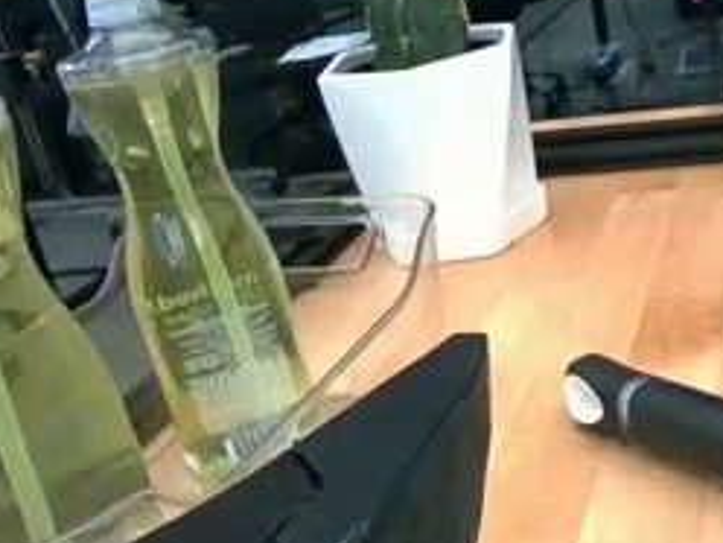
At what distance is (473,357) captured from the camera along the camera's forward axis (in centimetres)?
9.7

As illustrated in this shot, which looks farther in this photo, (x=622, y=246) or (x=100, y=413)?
(x=622, y=246)

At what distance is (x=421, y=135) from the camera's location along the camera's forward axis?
2.044 ft

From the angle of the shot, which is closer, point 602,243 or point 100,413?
point 100,413

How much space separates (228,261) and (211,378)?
0.051 meters

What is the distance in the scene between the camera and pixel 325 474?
0.074 metres

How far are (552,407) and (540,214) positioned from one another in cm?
25.5

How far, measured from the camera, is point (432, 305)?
23.63 inches

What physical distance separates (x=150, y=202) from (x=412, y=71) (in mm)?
276

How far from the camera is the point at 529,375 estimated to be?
49.5 cm

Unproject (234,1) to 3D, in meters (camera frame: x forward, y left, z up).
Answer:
(3.008, 0.374, 0.834)

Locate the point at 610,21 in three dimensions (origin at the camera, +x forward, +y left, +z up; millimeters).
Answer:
(3223, -884, 888)

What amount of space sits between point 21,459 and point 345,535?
313 mm

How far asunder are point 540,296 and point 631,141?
0.284 m

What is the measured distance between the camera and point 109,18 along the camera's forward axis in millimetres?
385

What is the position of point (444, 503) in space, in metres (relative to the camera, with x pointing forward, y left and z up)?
(0.084, -0.008, -0.020)

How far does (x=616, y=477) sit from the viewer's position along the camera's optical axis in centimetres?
39.6

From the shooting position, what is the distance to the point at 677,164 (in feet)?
2.437

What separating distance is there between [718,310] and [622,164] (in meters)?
0.296

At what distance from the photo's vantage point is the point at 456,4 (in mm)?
638
